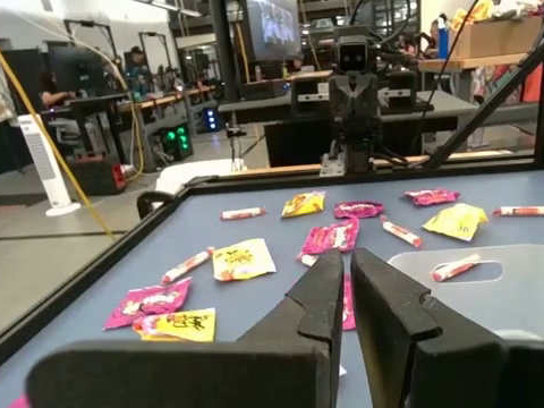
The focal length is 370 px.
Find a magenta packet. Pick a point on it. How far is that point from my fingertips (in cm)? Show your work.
Where the fingertips would meet: at (347, 271), depth: about 11.0 cm
Magenta packet: at (150, 300), depth: about 41.1 cm
Ahead = object depth - fingertip depth = 41.1 - 11.0 = 30.1 cm
Right of the fingertips: about -19.3 cm
Down from the fingertips: about 8.6 cm
Total distance = sqrt(ahead^2 + right^2 + down^2) = sqrt(30.1^2 + (-19.3)^2 + 8.6^2) = 36.8 cm
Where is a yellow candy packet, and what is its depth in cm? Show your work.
Pixel: (304, 204)
Opposite edges: (283, 208), (323, 200)
Size in pixels = sqrt((323 - 283)^2 + (208 - 200)^2) = 41 px
Real size: about 7.1 cm
Distance from the camera = focal length * real size / size in pixels = 370 * 7.1 / 41 = 64.1 cm
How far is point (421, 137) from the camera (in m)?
1.04
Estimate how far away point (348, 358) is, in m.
0.31
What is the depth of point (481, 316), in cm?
31.5
